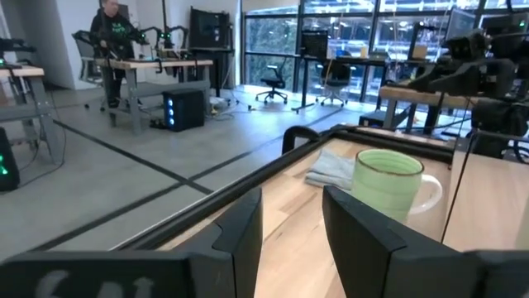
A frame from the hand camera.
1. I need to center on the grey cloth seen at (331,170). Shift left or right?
right
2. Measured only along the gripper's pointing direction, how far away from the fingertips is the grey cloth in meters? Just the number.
0.392
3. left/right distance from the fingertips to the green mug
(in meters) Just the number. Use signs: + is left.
-0.139
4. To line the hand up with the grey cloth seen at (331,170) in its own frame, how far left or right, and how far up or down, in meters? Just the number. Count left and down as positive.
[-0.117, 0.160]
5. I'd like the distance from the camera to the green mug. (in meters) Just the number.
0.330
